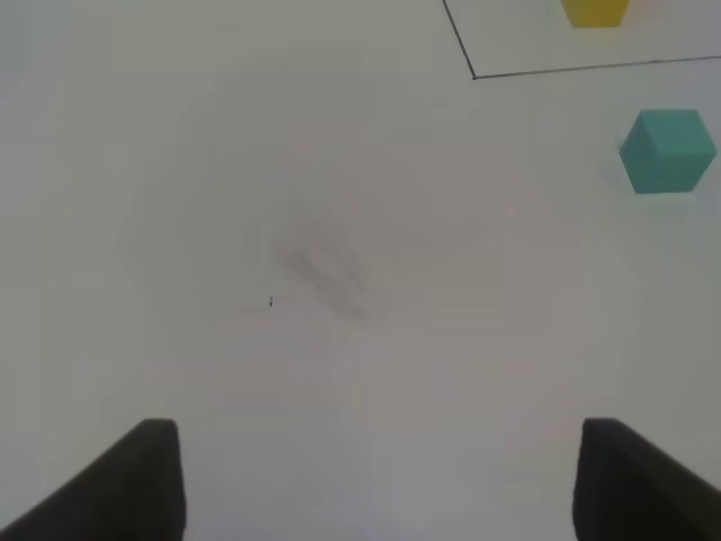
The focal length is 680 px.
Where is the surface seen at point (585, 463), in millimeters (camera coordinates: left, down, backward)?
(-32, 28, -102)

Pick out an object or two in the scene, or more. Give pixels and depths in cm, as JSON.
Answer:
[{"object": "matte teal cube", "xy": [667, 150], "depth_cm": 44.6}]

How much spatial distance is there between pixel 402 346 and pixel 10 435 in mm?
211

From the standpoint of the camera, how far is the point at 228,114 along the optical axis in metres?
0.49

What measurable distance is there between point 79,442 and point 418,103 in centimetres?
32.7

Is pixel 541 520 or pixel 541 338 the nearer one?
pixel 541 520

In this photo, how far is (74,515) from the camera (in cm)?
8.6

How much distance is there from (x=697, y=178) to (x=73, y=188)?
1.358ft

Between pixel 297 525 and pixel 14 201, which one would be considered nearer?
pixel 297 525

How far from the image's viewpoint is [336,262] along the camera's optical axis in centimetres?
42.6

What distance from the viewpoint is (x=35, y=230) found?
1.397 feet

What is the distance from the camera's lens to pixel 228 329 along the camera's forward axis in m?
0.39

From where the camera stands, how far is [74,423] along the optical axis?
358 millimetres

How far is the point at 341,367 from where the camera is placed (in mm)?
385

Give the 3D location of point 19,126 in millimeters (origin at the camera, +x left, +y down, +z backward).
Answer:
(239, -102, -475)

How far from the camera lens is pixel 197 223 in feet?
1.43

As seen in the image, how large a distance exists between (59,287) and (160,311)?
0.06 meters

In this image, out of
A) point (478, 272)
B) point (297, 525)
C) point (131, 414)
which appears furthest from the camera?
point (478, 272)
